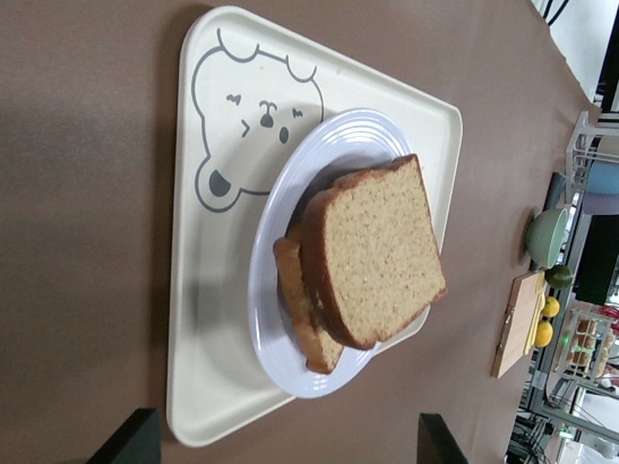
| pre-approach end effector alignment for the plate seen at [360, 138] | right 2 in and up 6 in |
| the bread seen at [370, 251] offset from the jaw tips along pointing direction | 5 in |
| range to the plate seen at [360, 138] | 12 in |
